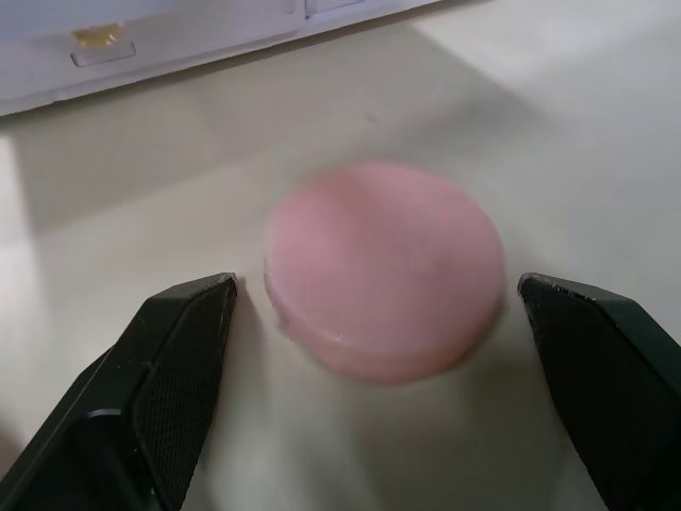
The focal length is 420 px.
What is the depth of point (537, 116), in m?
0.154
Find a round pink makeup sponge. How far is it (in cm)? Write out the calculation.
Pixel: (385, 269)
Edges: (266, 263), (505, 283)
Size in the image = sqrt((505 - 266)^2 + (283 - 263)^2) = 240 px
Physical size: about 5.2 cm
Depth = focal length * physical size / size in the image = 420 * 5.2 / 240 = 9.1 cm
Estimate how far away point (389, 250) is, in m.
0.091
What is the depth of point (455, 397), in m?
0.087
